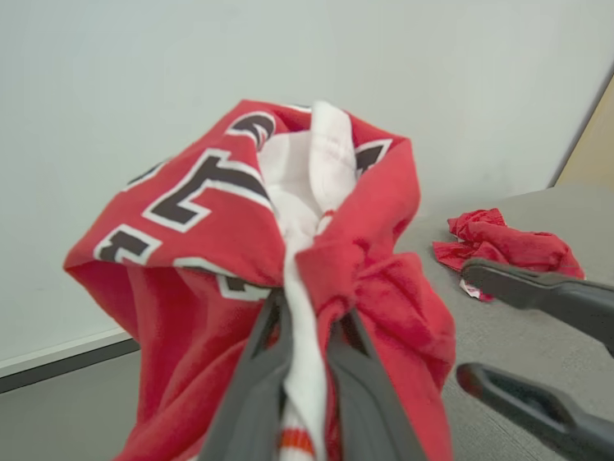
Give me the depth of the spot at (x=535, y=395). In metres, please.
0.12
Quick one: depth of the spot at (x=455, y=62) in metres?
0.94
In terms of depth, which comes first from the camera: the spot at (x=596, y=40) or the spot at (x=524, y=55)?
spot at (x=524, y=55)
For the spot at (x=34, y=214) and the spot at (x=430, y=112), whose distance to the camera is larger?
spot at (x=430, y=112)
